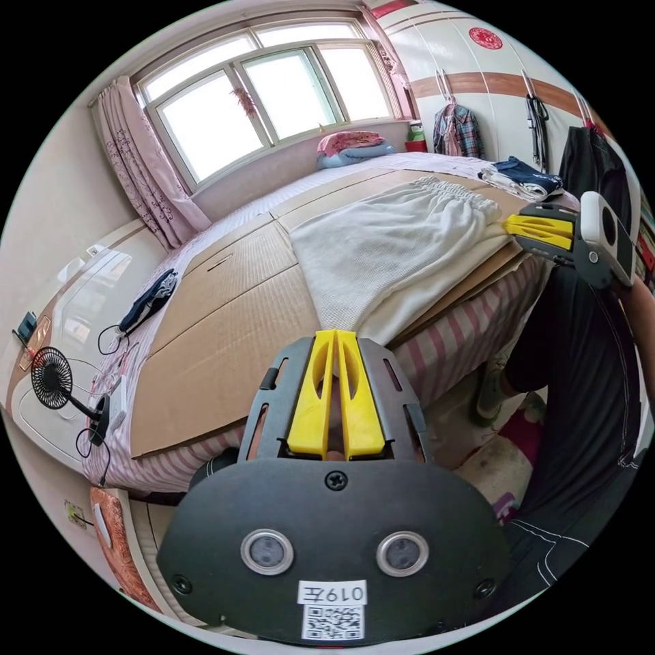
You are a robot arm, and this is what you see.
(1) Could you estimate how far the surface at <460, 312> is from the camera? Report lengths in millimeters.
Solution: about 275 mm
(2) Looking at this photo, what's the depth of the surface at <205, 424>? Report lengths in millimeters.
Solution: about 240 mm
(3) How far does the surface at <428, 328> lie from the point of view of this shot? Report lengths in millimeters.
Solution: about 268 mm
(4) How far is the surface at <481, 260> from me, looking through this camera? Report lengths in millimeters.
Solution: about 256 mm
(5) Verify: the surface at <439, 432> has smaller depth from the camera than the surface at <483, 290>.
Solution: nope
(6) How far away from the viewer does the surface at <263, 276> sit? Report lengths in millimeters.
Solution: about 447 mm
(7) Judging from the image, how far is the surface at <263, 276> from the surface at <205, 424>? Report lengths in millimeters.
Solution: about 347 mm
